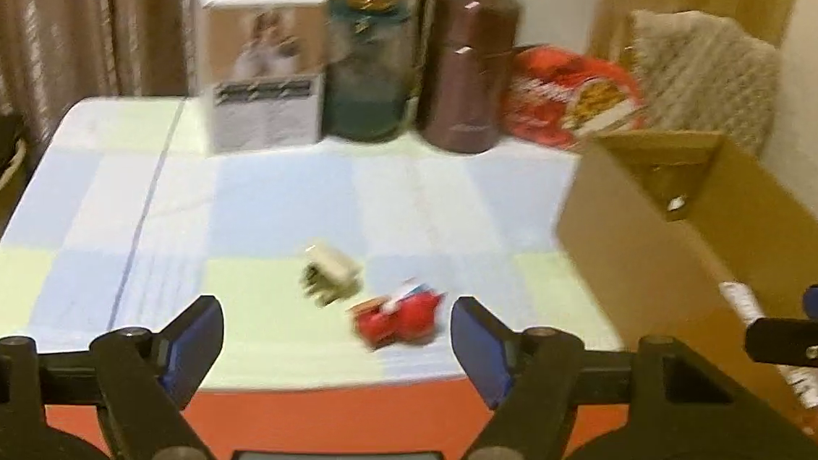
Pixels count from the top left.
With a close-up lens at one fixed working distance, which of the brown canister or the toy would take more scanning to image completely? The brown canister
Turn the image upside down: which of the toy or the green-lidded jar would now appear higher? The toy
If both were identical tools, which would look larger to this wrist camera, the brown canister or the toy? The toy
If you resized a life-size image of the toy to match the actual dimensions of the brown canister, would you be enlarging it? Yes
